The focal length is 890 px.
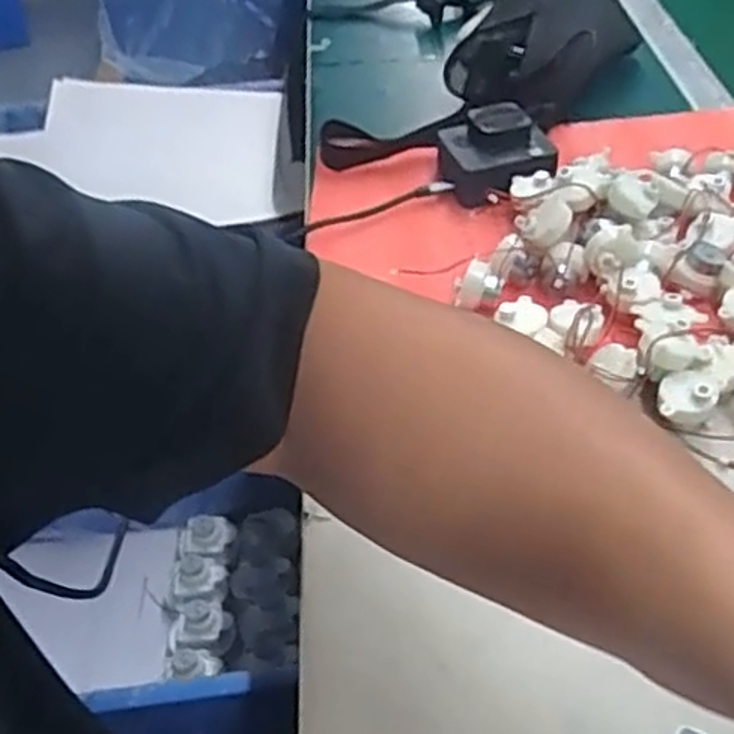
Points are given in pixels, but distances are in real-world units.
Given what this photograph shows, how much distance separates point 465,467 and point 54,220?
14.5 centimetres

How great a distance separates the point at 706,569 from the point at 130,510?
0.22 m

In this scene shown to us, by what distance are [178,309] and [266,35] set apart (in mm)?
1676

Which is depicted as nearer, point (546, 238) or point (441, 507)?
point (441, 507)

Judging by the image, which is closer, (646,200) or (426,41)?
(646,200)

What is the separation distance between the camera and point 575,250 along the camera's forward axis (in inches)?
22.95

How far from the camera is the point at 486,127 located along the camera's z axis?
27.89 inches

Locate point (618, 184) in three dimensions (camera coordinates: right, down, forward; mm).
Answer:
(166, -117, 600)

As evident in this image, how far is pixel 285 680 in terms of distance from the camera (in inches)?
23.06

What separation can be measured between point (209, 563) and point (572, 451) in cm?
76.4

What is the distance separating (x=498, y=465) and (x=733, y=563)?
0.244 feet

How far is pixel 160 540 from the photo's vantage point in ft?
3.33

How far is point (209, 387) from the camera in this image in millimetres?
296

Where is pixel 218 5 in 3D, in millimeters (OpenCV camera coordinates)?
(-286, -691, 1838)

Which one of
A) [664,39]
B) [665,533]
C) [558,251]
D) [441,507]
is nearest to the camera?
[665,533]

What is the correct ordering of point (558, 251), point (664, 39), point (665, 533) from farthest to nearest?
point (664, 39)
point (558, 251)
point (665, 533)

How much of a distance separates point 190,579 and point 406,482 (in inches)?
28.14

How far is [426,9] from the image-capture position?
3.364ft

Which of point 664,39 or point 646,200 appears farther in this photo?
point 664,39

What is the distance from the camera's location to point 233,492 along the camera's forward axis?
102.4 centimetres

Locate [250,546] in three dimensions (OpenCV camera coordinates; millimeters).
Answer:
(-128, 201, 967)

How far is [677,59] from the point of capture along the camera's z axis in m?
0.92

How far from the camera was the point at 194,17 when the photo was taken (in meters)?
1.85
